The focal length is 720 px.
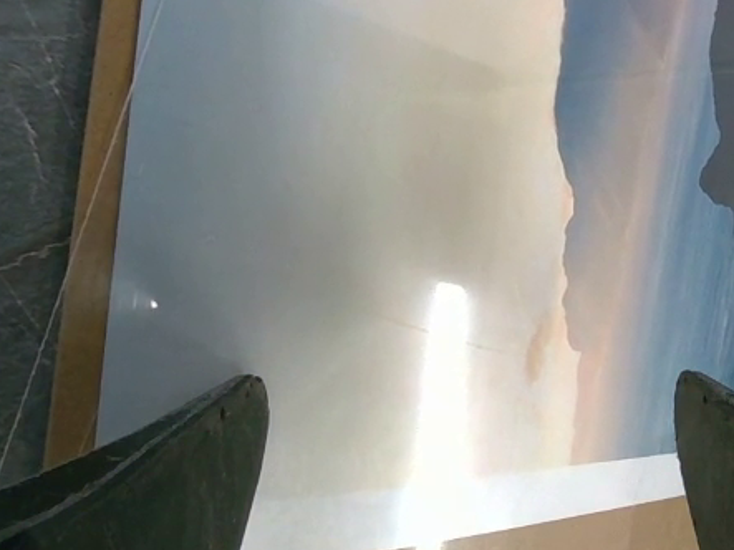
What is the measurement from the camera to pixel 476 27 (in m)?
0.175

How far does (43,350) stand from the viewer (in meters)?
0.142

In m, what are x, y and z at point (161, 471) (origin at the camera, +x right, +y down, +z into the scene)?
(-0.028, 0.028, 0.105)

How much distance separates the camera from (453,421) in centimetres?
18.7

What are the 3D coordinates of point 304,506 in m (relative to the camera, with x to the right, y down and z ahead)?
(-0.014, 0.054, 0.169)

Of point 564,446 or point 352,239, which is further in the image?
point 564,446

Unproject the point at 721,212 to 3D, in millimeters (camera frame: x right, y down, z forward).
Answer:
(123, -22, 233)

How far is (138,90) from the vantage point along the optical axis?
0.461 ft

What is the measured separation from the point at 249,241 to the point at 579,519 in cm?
13.8

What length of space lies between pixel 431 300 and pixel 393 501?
0.170 ft

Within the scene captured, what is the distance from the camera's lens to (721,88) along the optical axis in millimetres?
225

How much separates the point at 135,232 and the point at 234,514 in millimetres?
56

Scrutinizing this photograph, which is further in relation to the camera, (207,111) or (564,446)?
(564,446)

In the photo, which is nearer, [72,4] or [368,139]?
[72,4]

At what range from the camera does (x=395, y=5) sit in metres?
0.164

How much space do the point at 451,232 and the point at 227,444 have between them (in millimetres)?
78

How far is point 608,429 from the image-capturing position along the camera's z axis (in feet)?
0.716

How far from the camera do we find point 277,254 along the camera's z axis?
158mm

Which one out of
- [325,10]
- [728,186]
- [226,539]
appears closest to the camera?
[226,539]

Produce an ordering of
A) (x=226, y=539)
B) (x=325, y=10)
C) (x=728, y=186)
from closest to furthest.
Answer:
(x=226, y=539) → (x=325, y=10) → (x=728, y=186)

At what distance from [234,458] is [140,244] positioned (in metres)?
0.044

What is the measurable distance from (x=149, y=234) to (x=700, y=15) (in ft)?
0.586

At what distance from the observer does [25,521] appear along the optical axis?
0.083 metres
